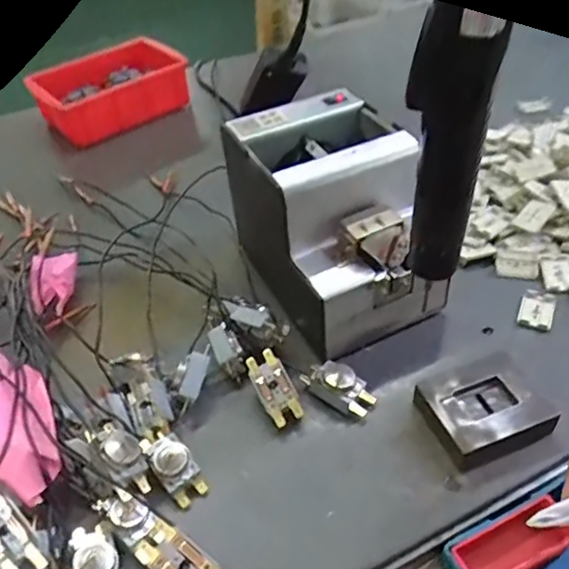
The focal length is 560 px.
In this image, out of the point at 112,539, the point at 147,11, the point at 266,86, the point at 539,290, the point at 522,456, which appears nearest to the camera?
the point at 112,539

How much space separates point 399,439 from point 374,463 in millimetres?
28

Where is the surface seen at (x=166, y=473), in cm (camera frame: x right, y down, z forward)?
(-8.1, 13.1, 38.7)

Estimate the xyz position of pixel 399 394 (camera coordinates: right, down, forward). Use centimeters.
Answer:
(9.2, 8.8, 44.8)

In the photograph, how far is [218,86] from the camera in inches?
33.97

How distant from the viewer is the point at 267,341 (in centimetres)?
45.2

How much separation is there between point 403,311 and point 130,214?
0.323 metres

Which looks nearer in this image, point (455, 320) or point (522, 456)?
point (522, 456)

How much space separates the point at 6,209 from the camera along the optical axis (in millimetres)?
654

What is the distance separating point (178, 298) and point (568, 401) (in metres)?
0.363

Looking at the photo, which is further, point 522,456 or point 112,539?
point 522,456

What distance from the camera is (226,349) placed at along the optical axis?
1.499 feet

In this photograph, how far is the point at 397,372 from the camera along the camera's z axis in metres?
0.548

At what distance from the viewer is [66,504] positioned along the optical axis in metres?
0.394

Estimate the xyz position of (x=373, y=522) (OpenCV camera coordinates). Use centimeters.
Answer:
(6.0, 16.1, 37.9)

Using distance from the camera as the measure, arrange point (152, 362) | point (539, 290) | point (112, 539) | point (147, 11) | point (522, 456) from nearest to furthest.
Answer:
1. point (112, 539)
2. point (522, 456)
3. point (152, 362)
4. point (539, 290)
5. point (147, 11)

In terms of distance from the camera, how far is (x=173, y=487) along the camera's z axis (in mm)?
390

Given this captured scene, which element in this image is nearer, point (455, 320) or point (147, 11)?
point (455, 320)

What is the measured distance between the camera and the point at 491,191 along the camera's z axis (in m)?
0.603

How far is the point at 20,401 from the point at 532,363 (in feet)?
1.345

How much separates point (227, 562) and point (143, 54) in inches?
27.23

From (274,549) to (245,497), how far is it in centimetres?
4.2

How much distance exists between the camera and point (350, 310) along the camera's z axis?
0.436 meters
